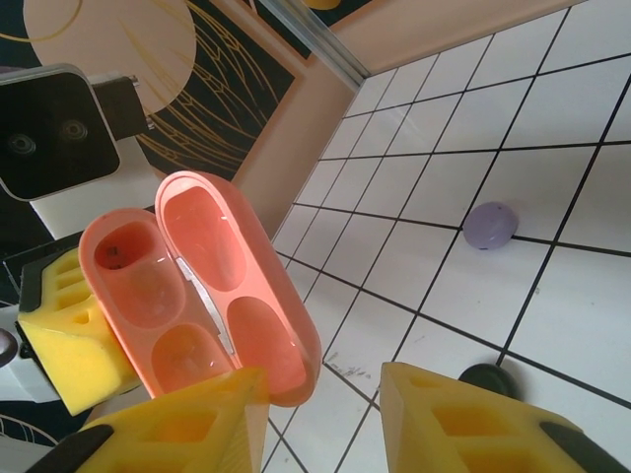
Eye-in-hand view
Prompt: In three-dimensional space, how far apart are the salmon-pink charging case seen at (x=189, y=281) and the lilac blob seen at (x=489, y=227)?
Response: It comes to 32.3 cm.

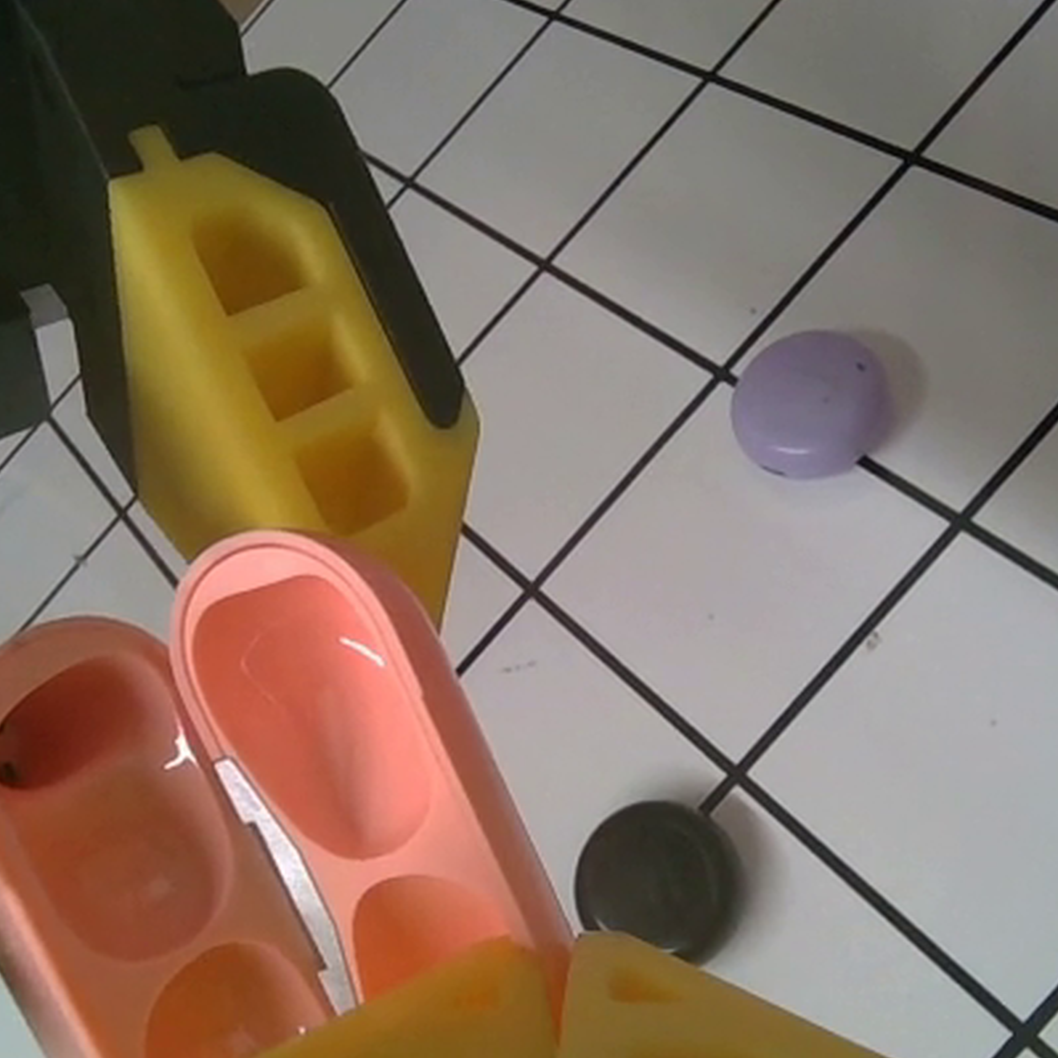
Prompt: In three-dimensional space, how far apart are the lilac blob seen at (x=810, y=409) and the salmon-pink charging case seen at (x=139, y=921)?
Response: It comes to 26.7 cm.

